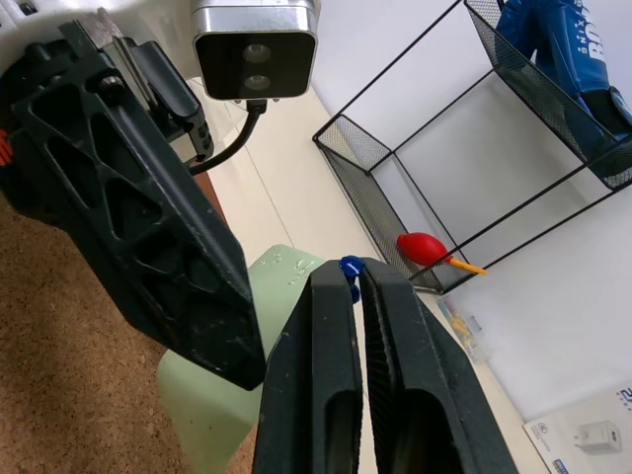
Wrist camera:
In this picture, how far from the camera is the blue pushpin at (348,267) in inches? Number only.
3.4
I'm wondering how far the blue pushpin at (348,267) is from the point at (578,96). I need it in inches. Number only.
19.8
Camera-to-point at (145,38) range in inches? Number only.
4.7
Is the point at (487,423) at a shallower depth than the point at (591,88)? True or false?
True.
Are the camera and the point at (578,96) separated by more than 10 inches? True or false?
True.
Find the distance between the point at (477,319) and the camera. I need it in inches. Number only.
24.5
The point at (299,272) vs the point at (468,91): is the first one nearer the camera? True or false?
True.
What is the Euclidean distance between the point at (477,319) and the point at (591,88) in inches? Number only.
14.2
